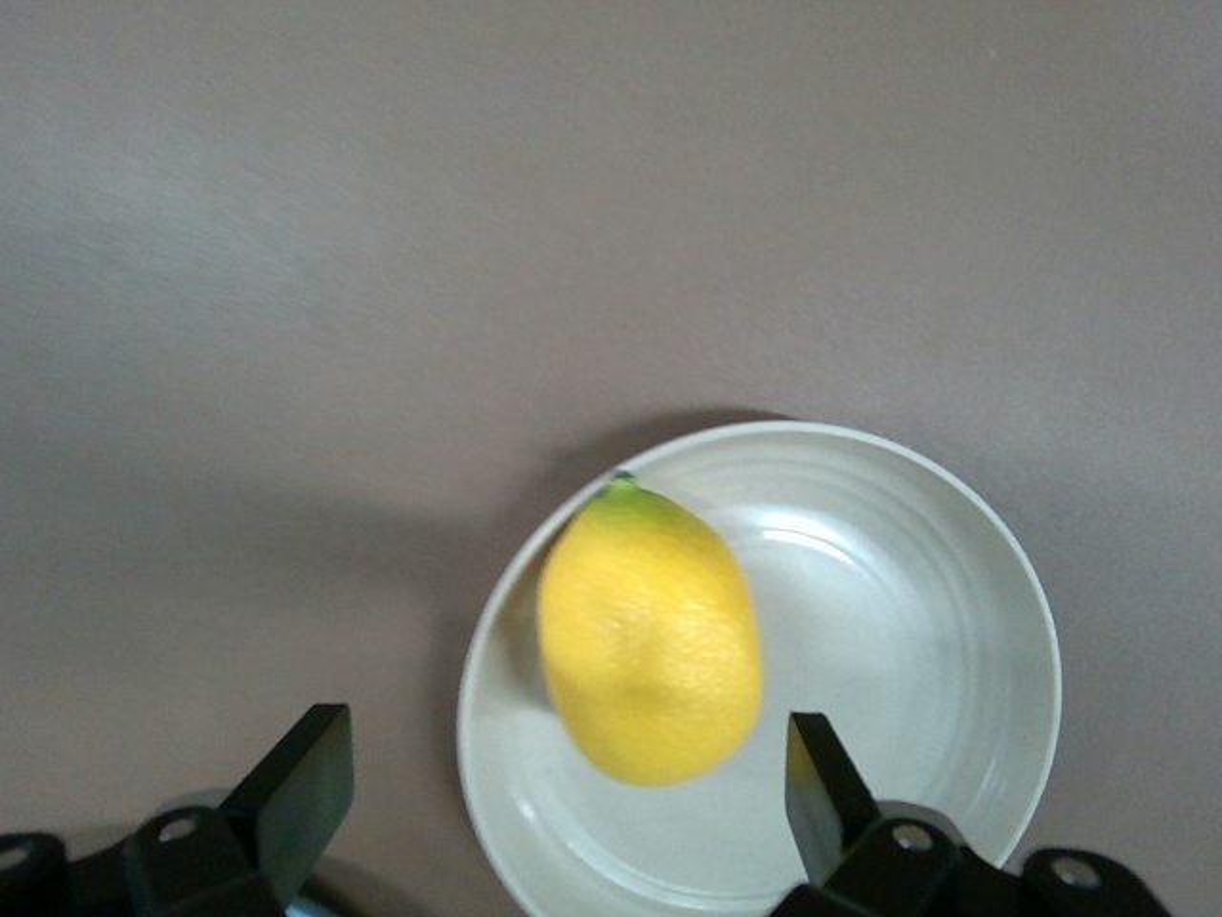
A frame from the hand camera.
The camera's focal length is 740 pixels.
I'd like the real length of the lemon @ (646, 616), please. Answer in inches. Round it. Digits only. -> 3
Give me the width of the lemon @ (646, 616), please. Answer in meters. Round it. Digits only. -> 0.06
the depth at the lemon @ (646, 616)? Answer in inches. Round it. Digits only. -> 7
